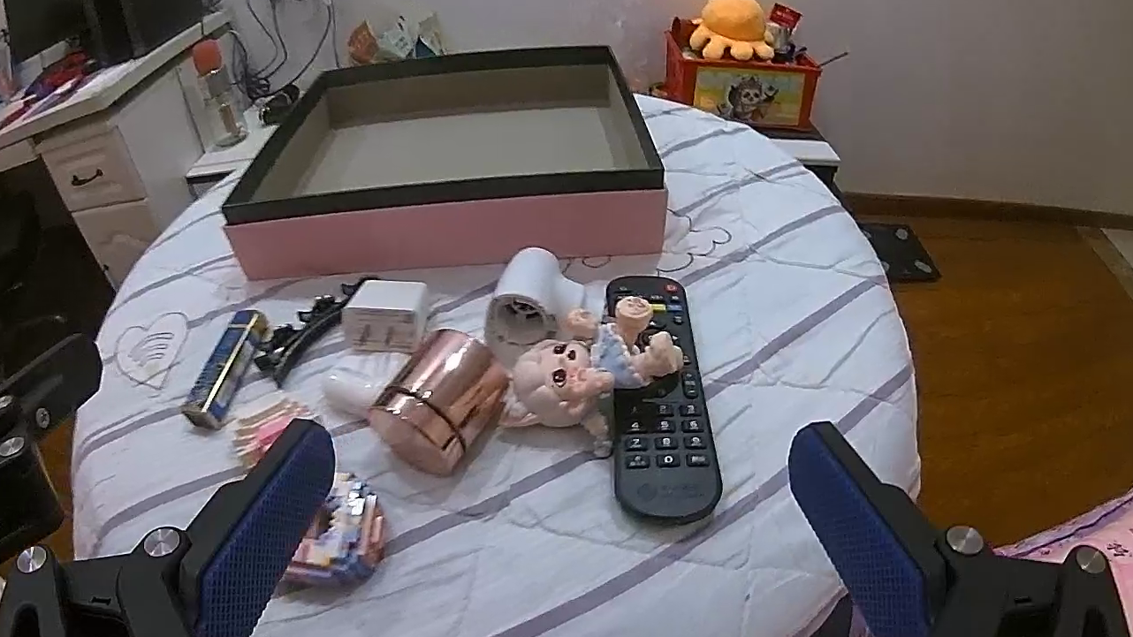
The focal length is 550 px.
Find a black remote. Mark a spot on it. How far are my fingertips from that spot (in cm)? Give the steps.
Where the fingertips would meet: at (562, 423), depth ≈ 12.9 cm
Black remote: at (664, 446), depth ≈ 22.2 cm
Ahead = object depth − fingertip depth = 22.2 − 12.9 = 9.3 cm
Right of the fingertips ≈ 4.4 cm
Down from the fingertips ≈ 3.8 cm
Total distance = √(ahead² + right² + down²) = √(9.3² + 4.4² + 3.8²) = 11.0 cm
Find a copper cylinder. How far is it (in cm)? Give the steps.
Location: (443, 398)
Edges: (403, 368), (481, 433)
Size in the image = √((481 − 403)² + (433 − 368)²) = 102 px
Physical size ≈ 4.4 cm
Distance = focal length × physical size / size in the image = 550 × 4.4 / 102 = 23.7 cm
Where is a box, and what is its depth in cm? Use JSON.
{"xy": [458, 159], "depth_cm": 43.3}
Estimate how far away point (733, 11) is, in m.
1.031
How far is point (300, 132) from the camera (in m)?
0.425
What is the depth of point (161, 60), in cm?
91.4
